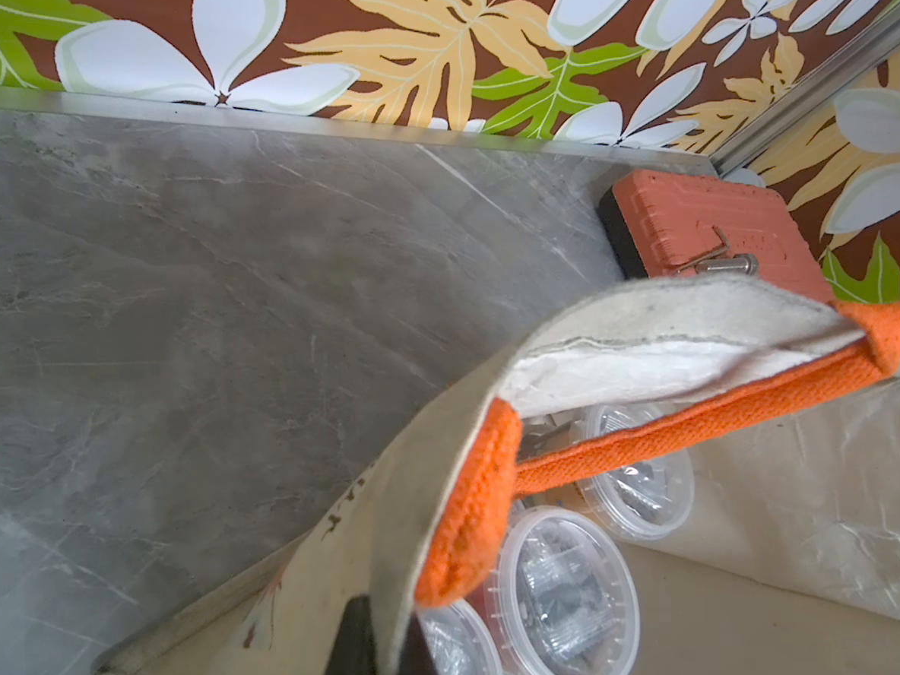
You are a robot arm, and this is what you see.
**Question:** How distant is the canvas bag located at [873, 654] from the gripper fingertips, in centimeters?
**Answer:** roughly 27.3 cm

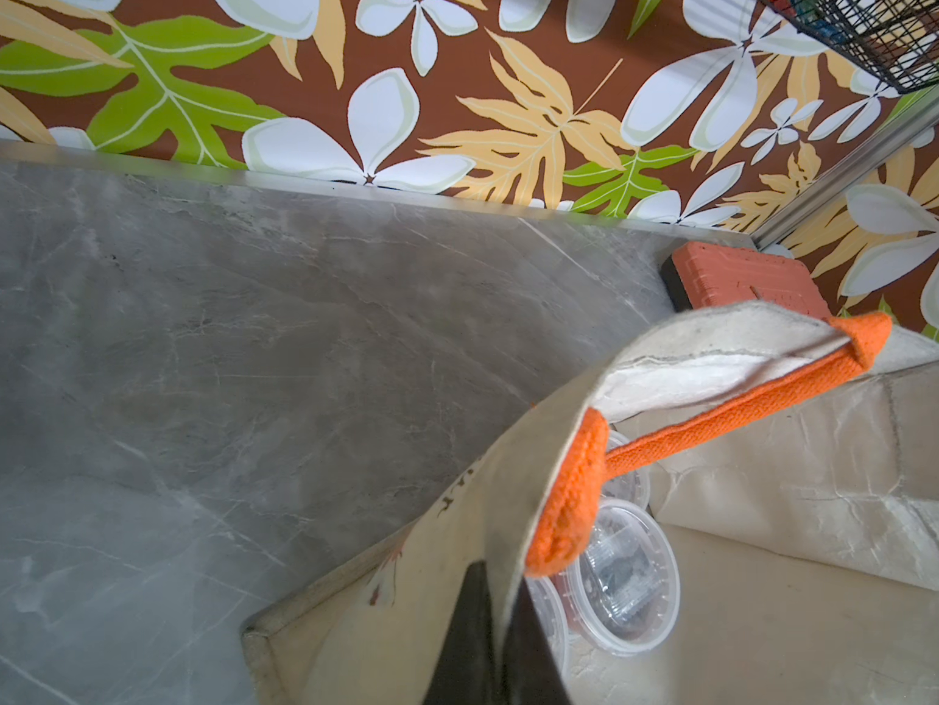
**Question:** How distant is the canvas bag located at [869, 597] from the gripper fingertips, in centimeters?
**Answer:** roughly 27.5 cm

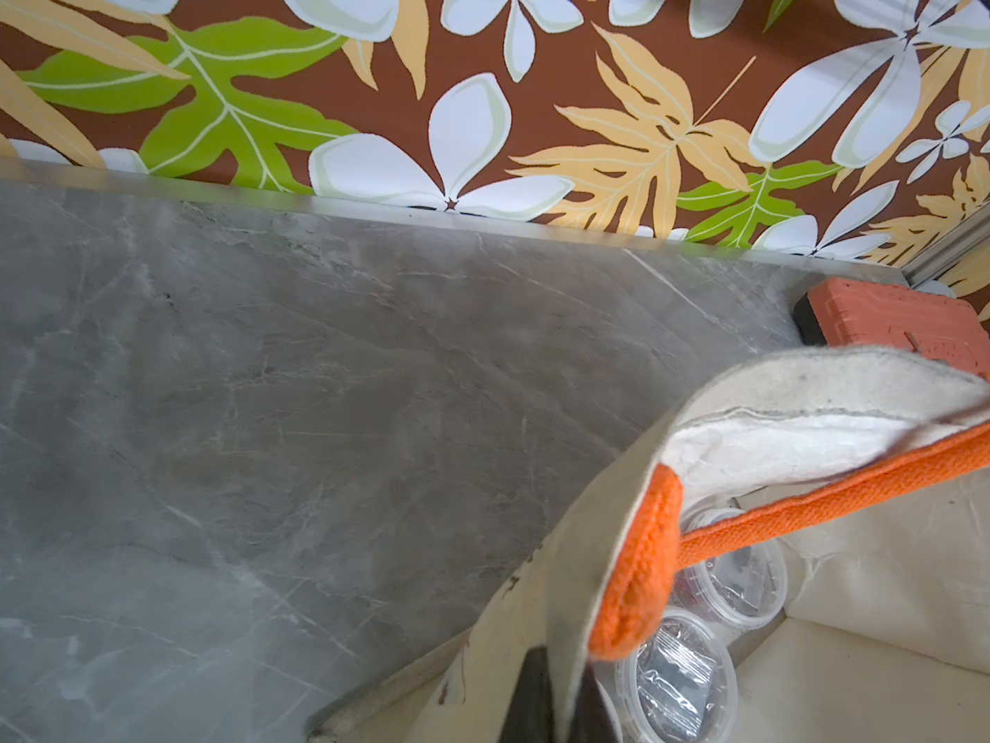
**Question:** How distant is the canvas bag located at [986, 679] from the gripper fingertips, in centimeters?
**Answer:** roughly 28.4 cm

